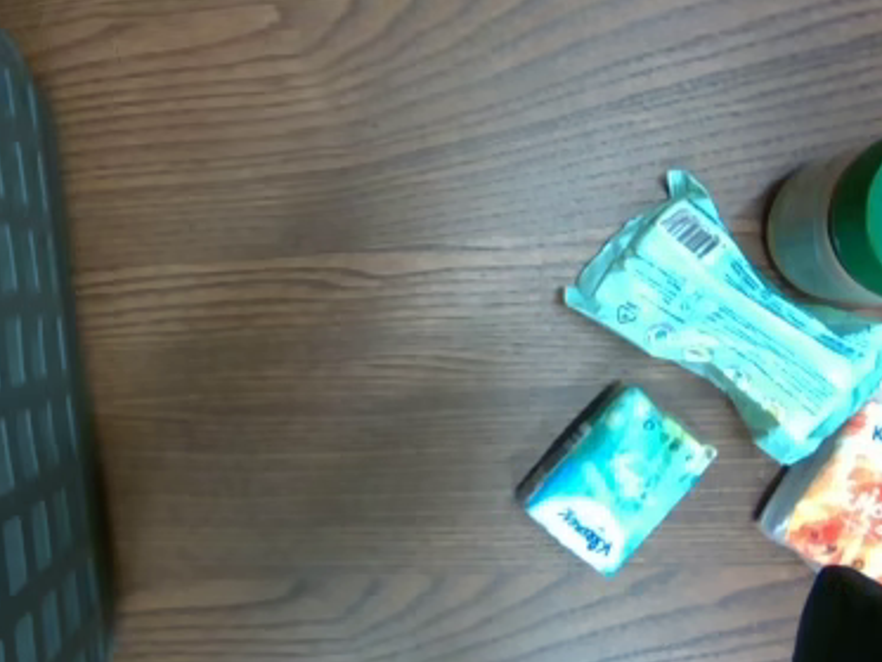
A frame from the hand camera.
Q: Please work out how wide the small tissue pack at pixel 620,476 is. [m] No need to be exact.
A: 0.07 m
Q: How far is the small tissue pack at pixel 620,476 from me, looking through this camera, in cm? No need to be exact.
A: 34 cm
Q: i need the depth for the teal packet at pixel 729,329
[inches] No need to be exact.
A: 13 in
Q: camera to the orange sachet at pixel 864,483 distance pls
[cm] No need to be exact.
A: 33 cm
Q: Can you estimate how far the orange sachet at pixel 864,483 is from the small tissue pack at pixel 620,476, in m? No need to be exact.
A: 0.10 m
